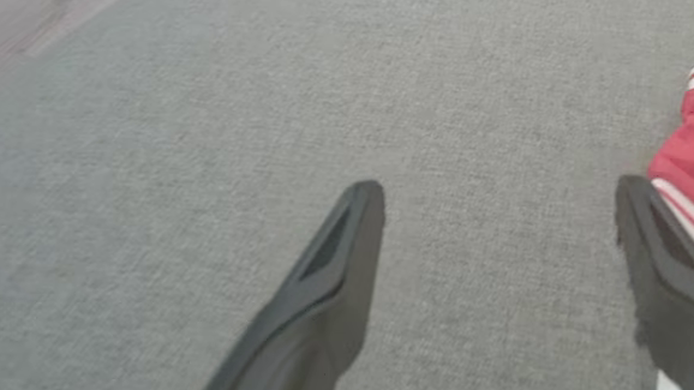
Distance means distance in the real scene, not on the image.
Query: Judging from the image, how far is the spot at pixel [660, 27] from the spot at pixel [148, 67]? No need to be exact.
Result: 0.25 metres
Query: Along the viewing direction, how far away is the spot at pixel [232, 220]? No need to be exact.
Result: 0.21 metres
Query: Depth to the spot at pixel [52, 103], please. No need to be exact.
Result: 0.28 metres
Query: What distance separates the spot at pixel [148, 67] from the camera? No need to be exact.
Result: 0.28 metres
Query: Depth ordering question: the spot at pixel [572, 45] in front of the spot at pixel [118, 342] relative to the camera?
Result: nope
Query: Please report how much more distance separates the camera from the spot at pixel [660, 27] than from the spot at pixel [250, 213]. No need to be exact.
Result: 0.06 metres
